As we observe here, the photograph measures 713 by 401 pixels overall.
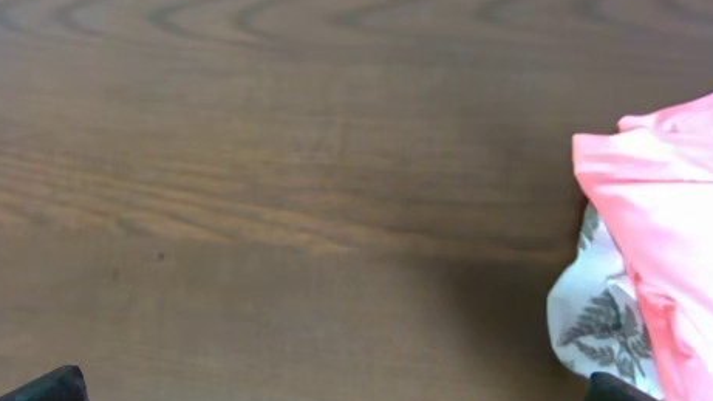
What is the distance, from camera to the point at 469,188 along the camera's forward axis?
1.322ft

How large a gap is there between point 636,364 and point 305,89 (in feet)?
1.10

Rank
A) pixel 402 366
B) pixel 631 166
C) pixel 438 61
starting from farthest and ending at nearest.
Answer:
pixel 438 61 → pixel 631 166 → pixel 402 366

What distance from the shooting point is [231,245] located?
0.39 m

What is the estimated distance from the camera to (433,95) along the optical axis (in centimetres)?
44.9

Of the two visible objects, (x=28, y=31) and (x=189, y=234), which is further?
(x=28, y=31)

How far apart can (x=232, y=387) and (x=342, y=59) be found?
0.30 meters

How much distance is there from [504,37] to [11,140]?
1.539 feet

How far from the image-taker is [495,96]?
0.44 metres

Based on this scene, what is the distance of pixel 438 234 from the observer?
385 millimetres

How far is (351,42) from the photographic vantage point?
0.48 meters

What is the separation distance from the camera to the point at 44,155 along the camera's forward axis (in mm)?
445

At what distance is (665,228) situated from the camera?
0.34 m

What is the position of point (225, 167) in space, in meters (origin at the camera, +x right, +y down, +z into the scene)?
(-0.113, -0.028, 0.426)

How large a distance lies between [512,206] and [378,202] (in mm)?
104

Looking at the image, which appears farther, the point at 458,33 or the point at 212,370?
the point at 458,33

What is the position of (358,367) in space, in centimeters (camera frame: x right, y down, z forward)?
(0.1, 11.5, 34.1)

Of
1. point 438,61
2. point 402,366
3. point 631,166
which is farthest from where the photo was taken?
point 438,61

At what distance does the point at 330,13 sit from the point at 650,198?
1.087 ft

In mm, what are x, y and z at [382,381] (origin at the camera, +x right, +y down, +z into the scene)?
(18, 123, 336)

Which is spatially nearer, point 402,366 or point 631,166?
point 402,366

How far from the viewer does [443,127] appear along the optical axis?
43.2 cm
